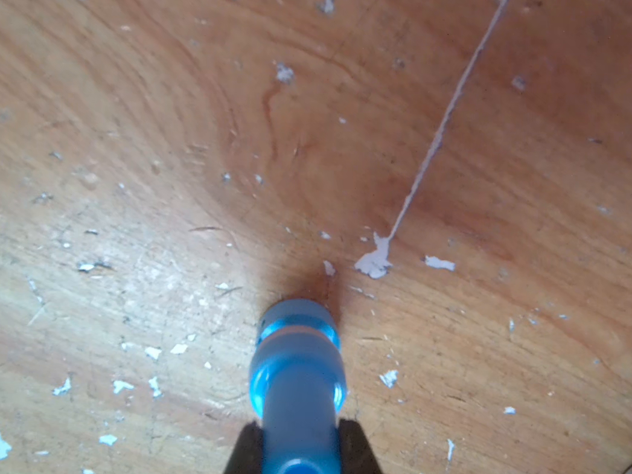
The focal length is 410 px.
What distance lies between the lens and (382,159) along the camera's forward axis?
0.374 ft

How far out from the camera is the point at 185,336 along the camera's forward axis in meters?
0.130

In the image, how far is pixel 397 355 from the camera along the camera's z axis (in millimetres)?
142

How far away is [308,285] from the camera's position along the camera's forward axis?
0.417 feet

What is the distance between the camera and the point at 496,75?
0.355 ft

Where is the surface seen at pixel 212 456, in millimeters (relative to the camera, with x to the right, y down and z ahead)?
(-38, 74, 151)

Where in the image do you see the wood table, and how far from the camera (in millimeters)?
[550, 111], 114 millimeters

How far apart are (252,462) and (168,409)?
0.071 meters

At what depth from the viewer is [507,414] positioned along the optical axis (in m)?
0.158

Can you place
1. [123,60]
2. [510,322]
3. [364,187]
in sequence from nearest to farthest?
[123,60] → [364,187] → [510,322]

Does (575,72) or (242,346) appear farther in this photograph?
(242,346)

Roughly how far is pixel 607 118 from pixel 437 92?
0.051 meters

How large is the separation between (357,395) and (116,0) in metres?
0.132

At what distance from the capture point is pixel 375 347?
0.457ft

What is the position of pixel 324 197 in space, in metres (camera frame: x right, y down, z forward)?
(0.002, -0.011, 0.116)

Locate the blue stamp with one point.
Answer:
[297, 395]

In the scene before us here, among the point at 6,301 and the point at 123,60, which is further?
the point at 6,301

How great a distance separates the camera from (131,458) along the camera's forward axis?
0.483ft

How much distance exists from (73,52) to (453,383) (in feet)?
0.493
